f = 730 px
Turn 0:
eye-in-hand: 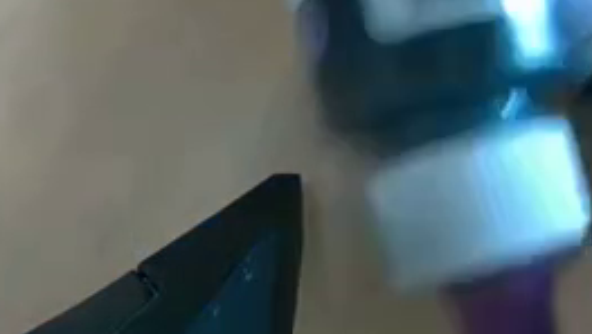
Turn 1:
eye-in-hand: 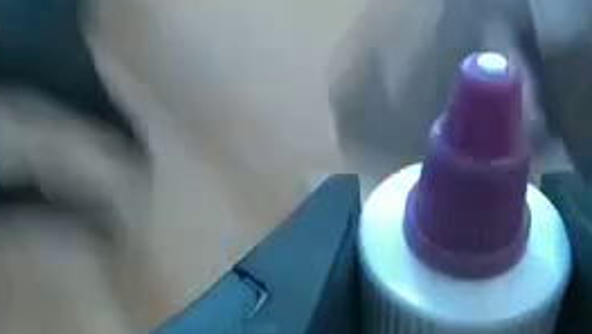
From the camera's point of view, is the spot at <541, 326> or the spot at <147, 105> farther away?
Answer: the spot at <147, 105>
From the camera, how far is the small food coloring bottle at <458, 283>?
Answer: around 8.6 cm
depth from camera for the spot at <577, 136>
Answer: around 29.1 cm
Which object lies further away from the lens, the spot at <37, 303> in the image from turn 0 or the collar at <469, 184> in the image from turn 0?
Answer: the spot at <37, 303> in the image from turn 0
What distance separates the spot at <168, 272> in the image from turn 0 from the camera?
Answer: around 7.7 cm
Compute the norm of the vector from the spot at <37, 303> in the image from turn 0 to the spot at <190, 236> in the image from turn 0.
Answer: around 4.0 cm
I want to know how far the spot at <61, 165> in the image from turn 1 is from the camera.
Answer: around 36.6 cm
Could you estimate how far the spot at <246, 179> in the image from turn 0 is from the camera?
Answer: around 11.4 cm
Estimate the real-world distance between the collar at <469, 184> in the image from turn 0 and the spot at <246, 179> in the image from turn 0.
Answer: around 4.2 cm
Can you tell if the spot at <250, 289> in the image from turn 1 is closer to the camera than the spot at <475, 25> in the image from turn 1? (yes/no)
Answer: yes
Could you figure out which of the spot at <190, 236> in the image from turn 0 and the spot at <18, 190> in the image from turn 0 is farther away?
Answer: the spot at <18, 190> in the image from turn 0
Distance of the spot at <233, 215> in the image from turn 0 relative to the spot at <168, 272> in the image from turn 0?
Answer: around 1.7 cm
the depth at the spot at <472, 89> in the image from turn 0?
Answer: around 8.0 cm
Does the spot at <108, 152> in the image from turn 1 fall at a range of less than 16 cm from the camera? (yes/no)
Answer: no
